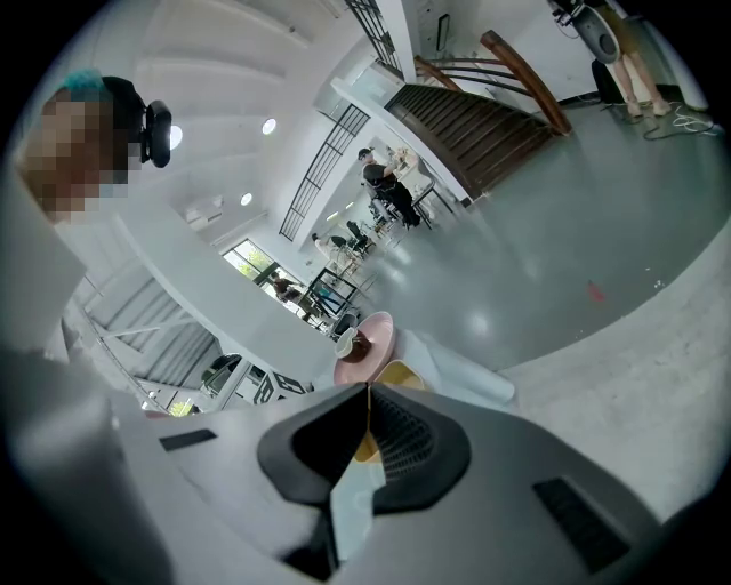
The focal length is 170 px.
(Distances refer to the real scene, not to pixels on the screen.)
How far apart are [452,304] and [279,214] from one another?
6964 mm

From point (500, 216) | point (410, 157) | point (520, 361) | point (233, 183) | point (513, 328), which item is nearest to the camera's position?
point (520, 361)

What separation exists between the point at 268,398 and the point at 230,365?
138.0 cm

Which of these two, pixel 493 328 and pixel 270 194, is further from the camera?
pixel 270 194

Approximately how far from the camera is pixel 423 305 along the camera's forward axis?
134.9 cm

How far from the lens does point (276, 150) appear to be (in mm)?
4155

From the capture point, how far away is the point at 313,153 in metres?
4.309

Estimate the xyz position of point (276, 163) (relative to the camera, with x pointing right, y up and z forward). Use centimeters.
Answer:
(-299.2, 429.9, 449.8)

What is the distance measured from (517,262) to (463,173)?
4.203 ft

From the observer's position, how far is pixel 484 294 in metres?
0.890

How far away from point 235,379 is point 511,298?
1.481 m

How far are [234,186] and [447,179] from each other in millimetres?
6081

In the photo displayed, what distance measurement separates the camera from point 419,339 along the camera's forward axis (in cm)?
36.3

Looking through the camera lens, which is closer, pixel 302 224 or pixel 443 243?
pixel 443 243

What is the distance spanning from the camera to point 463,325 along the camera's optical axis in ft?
2.953

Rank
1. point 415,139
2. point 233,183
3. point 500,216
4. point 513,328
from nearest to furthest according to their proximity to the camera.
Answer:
point 513,328 → point 500,216 → point 415,139 → point 233,183

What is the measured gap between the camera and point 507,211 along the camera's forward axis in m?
1.057

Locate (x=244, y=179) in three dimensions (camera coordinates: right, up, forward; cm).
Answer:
(-403.5, 375.7, 433.7)

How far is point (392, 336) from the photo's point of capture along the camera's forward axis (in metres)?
0.382

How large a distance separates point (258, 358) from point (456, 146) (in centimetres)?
296.2

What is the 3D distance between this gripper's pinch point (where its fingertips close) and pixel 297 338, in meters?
0.692

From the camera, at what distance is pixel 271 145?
4008mm

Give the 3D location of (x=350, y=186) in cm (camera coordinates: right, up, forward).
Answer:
(-56.1, 344.7, 499.5)

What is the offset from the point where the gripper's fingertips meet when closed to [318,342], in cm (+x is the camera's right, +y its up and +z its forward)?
(-22.3, -17.2, 66.2)

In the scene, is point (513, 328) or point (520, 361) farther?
point (513, 328)

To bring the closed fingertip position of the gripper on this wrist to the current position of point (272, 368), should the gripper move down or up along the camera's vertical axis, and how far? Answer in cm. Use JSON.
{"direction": "down", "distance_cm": 24.3}

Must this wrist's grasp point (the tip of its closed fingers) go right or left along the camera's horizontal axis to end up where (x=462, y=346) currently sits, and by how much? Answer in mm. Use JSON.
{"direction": "right", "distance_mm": 505}
